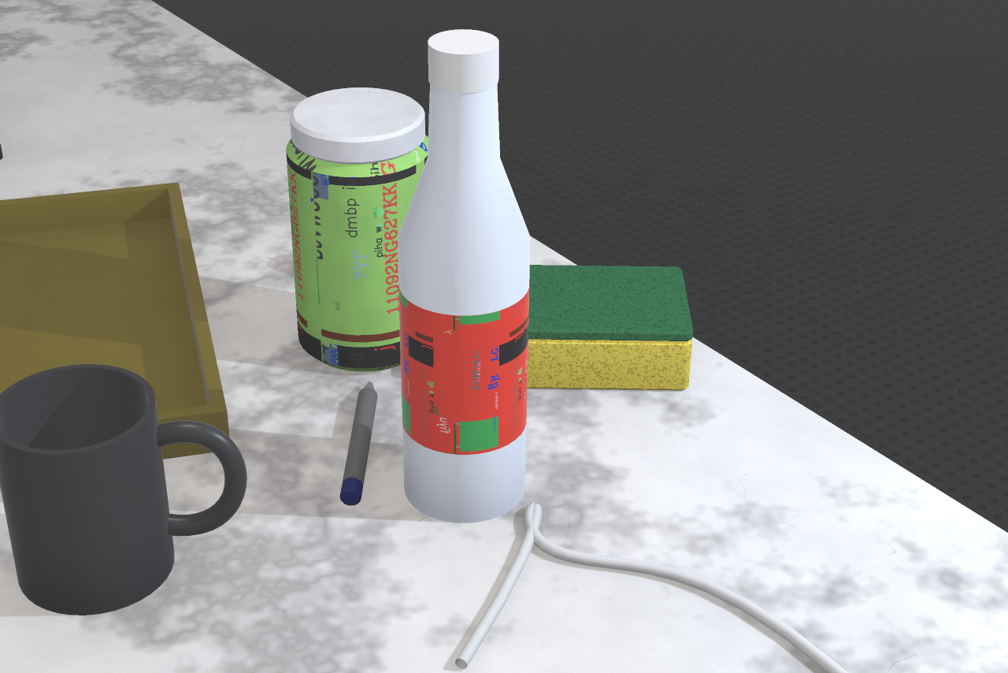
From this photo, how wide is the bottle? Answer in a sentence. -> In reality, the bottle is 5.8 cm wide.
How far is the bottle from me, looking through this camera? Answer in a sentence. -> From the lens, the bottle is about 69.6 cm away.
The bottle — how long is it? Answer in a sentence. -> Tip to tip, the bottle measures about 23.5 cm.
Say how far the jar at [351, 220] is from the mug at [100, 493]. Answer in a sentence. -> The actual distance between the jar at [351, 220] and the mug at [100, 493] is close to 21.7 cm.
